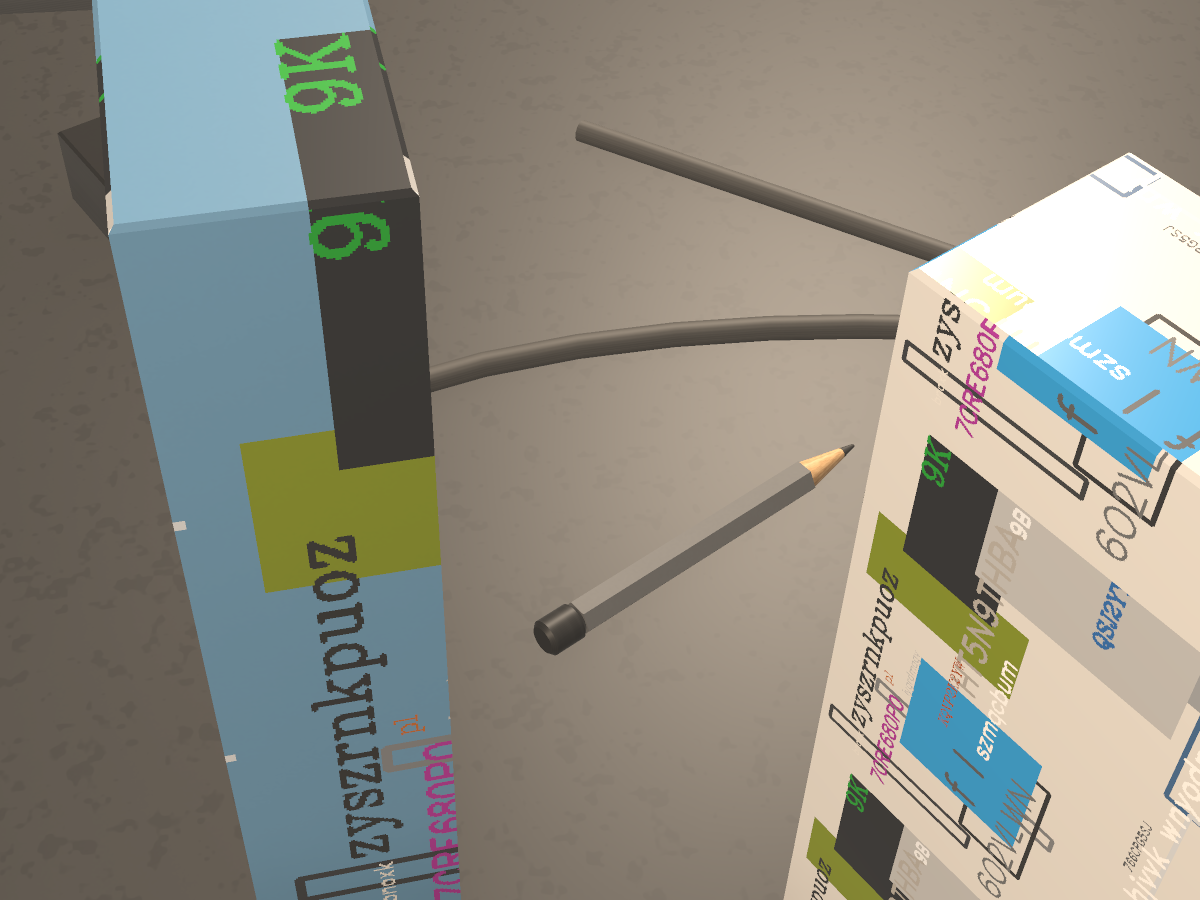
(1) Tell me how far into the scene point (368, 538) sits, measured from the camera.
Options: 49.2 centimetres | 13.5 centimetres | 25.8 centimetres
Solution: 25.8 centimetres
(2) What distance separates point (743, 510) from the camera?
Options: 40.2 centimetres | 15.8 centimetres | 25.2 centimetres
Solution: 40.2 centimetres
(3) The pencil near (681, 553): how much farther than point (1194, 669)?
Options: 9.1 centimetres | 18.4 centimetres
Solution: 18.4 centimetres
(4) Point (365, 362) or point (1185, 70): which one is nearer the camera?
Options: point (1185, 70) | point (365, 362)
Solution: point (365, 362)
(5) What's the depth to point (1049, 402)?
Options: 10.9 centimetres | 20.9 centimetres
Solution: 20.9 centimetres
(6) How much distance lies between the pencil near (681, 553) and point (368, 538), point to point?
Options: 3.4 centimetres | 14.5 centimetres | 7.0 centimetres
Solution: 14.5 centimetres
(7) So how far away from us is point (423, 543) in this picture?
Options: 56.0 centimetres | 26.2 centimetres
Solution: 26.2 centimetres
